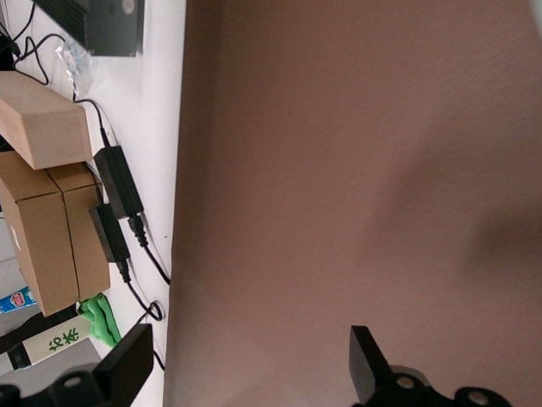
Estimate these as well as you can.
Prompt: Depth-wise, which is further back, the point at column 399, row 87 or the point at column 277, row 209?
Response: The point at column 277, row 209

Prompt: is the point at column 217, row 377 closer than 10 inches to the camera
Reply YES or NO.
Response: NO

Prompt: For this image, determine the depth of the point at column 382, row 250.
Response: Roughly 9.0 inches

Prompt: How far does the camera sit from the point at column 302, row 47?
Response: Roughly 9.0 inches

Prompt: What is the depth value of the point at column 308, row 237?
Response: Roughly 10.9 inches

